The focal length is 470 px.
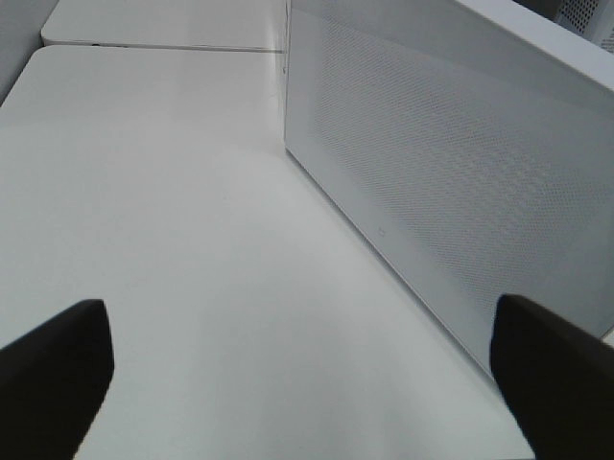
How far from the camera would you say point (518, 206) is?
29.0cm

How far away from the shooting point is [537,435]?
4.05 inches

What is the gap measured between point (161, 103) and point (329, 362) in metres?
0.38

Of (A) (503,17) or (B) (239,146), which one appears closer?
(A) (503,17)

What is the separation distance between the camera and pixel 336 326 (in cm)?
39.8

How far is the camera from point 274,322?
39.7 centimetres

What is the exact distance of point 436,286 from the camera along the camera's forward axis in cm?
39.3

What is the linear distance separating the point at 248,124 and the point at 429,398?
0.36 metres

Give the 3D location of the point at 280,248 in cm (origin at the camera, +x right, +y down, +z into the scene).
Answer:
(-2.4, 3.8, 44.9)

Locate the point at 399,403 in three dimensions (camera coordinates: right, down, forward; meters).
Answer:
(0.071, 0.146, 0.358)

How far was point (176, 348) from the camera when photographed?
377mm

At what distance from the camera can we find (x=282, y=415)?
1.140 feet

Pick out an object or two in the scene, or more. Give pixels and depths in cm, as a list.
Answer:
- white panel [450,162]: 32.6 cm

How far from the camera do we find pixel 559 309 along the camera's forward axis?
291mm

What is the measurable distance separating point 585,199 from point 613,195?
0.01m

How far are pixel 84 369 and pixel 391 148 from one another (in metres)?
0.30

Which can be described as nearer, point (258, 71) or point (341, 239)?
point (341, 239)

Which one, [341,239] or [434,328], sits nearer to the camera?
[434,328]
